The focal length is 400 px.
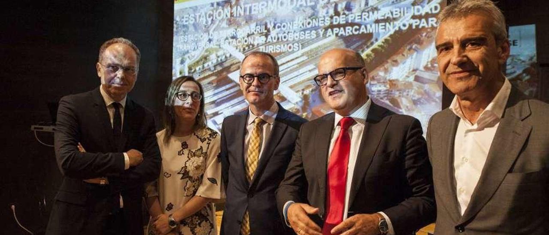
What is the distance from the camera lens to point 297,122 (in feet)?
7.50

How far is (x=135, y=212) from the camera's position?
7.23 feet

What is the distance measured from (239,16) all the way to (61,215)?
130 inches

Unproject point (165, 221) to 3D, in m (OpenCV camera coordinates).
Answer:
(-0.62, 0.59, 2.24)

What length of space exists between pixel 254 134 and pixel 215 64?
2889 millimetres

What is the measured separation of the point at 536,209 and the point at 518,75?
13.5ft

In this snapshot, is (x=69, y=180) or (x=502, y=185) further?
(x=69, y=180)

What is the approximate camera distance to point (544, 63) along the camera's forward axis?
4.20 m

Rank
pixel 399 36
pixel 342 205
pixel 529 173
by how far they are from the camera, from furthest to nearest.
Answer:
pixel 399 36
pixel 342 205
pixel 529 173

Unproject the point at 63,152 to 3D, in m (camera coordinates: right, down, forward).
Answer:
(-1.09, 0.18, 2.04)

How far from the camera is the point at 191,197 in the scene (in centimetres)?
233

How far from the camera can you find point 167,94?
2516 mm

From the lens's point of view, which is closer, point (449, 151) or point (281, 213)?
point (449, 151)

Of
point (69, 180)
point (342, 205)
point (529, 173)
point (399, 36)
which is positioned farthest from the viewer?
point (399, 36)

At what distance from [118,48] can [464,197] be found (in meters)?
1.88

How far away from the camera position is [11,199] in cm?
410

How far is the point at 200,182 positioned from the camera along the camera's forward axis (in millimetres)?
2357

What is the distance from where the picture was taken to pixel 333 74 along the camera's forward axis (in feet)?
6.03

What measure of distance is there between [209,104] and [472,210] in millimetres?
4017

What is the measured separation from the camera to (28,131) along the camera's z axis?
4.22 meters

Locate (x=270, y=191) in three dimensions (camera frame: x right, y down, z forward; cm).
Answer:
(-2, 40, 212)

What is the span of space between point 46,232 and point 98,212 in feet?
1.09

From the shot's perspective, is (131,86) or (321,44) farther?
(321,44)
